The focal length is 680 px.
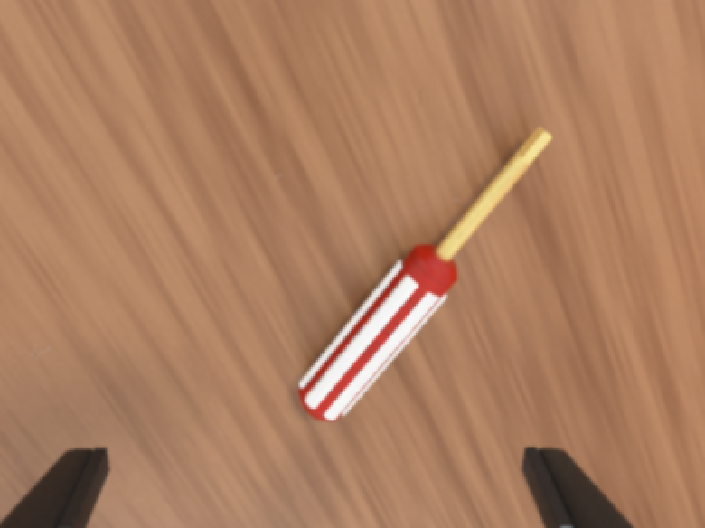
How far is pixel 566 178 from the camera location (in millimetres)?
218

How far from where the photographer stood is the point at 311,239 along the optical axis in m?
0.22

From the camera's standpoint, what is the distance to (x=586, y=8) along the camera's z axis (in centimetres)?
19.6

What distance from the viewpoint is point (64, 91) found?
0.20 m

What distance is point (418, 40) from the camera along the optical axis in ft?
0.65

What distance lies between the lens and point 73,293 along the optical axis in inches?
9.06

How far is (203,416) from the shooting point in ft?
0.83

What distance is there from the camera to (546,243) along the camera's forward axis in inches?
8.97

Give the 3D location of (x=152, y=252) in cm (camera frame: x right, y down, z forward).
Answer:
(-6.7, -0.4, 22.4)

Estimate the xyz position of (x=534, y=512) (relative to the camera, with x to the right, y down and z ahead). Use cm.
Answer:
(7.2, 9.9, 27.9)
